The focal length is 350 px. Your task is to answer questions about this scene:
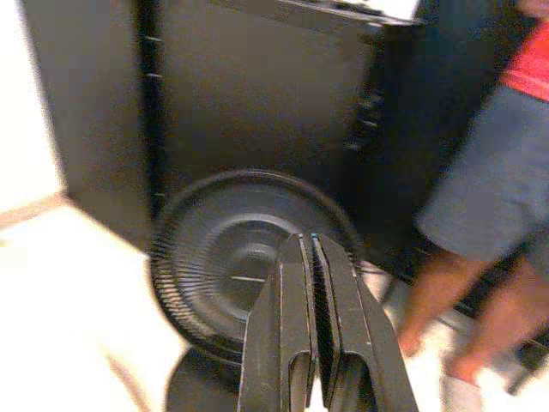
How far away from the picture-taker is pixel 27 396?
0.346 m

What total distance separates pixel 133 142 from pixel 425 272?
81.0 cm

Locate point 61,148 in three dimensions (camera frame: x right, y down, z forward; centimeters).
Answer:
(-65.6, -16.1, 105.5)

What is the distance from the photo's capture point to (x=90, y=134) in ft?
3.108

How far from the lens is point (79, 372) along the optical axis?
1.270 feet

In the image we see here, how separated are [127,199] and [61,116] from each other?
0.984 feet

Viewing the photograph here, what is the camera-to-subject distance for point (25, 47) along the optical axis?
0.934 m

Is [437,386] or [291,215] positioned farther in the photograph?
[437,386]

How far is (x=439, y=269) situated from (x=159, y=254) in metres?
0.649

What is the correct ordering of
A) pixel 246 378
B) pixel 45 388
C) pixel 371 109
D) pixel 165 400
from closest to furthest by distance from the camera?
pixel 246 378
pixel 45 388
pixel 371 109
pixel 165 400

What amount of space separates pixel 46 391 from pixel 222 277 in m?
0.257

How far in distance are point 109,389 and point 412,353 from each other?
0.835 metres

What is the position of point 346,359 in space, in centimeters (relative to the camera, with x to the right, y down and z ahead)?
(1.4, 3.1, 6.8)

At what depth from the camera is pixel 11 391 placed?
1.119 ft

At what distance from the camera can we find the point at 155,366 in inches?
34.04

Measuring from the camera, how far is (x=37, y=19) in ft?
2.852

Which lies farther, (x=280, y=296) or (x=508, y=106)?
(x=508, y=106)

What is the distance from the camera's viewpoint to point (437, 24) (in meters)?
0.820

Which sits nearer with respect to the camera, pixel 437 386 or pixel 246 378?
pixel 246 378

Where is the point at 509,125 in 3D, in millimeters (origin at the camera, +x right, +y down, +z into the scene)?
(391, -125, 580)

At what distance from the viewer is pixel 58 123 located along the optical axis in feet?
3.288

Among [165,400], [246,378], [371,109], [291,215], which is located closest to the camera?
[246,378]

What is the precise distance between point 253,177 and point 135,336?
666 millimetres
